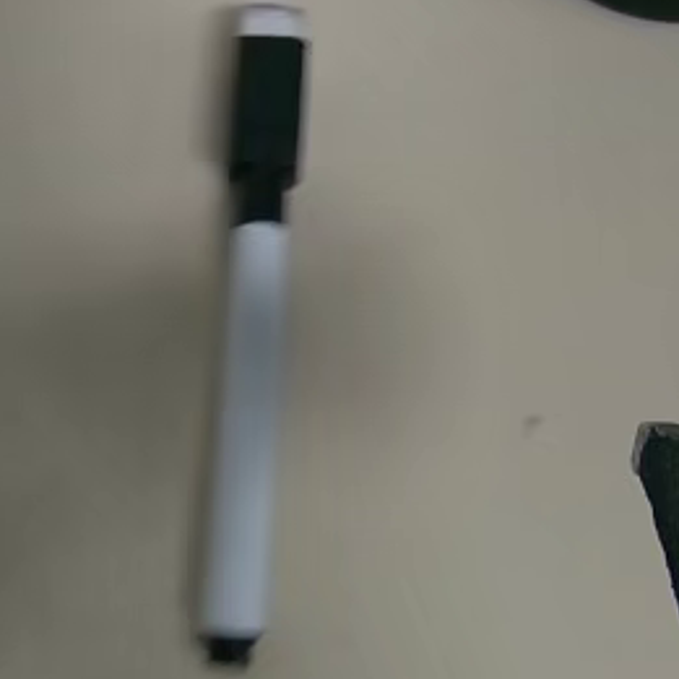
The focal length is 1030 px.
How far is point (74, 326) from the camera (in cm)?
17.4
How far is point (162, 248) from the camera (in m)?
0.176
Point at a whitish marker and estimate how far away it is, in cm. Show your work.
Location: (248, 407)
Edges: (229, 665), (275, 6)
Size in the image = √((275 − 229)² + (665 − 6)²) = 661 px
Physical size ≈ 11.3 cm
Depth = focal length × physical size / size in the image = 1030 × 11.3 / 661 = 17.6 cm
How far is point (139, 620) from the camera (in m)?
0.159
